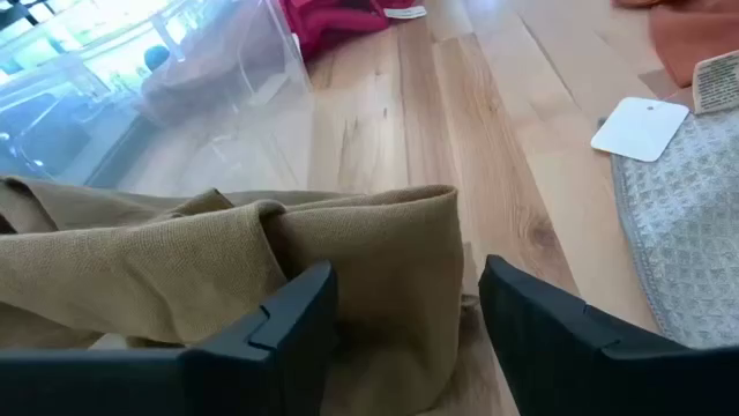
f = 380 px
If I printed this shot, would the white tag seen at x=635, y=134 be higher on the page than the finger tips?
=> Yes
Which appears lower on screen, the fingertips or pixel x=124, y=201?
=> The fingertips
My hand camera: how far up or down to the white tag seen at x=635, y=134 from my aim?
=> 2.4 cm up
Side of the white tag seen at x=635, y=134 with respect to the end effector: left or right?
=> Right
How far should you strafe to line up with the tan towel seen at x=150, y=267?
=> 8.1 cm left
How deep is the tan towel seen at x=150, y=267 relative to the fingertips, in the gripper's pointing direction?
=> 0.9 cm
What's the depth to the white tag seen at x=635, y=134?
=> 21.2 cm
